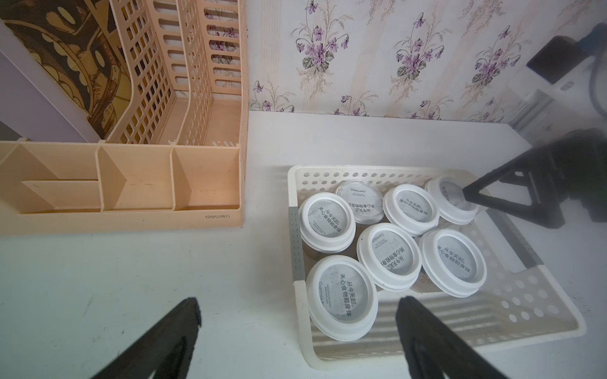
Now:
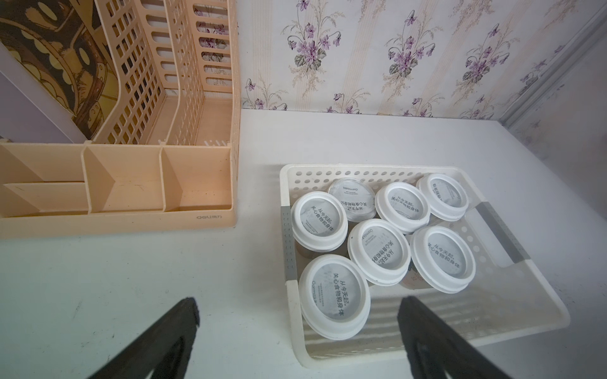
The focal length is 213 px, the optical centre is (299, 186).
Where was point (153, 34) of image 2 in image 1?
[164, 37]
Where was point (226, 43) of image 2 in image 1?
[235, 45]
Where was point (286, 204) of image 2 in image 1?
[294, 204]
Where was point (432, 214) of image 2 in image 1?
[441, 217]
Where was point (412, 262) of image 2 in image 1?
[421, 266]
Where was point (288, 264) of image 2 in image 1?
[296, 264]
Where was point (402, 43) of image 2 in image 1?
[411, 45]
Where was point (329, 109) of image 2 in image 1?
[336, 111]
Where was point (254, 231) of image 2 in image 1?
[261, 231]
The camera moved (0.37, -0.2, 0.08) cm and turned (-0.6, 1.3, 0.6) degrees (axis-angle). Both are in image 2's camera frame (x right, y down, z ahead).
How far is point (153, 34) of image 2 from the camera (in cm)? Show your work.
Match in image 1: (164, 37)
Lens distortion: small, but non-square pixels can throw off triangulation
Depth ~ 38.9 cm
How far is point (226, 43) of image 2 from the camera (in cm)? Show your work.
Match in image 1: (235, 45)
Lens distortion: small, but non-square pixels can throw off triangulation
Depth ~ 42.0 cm
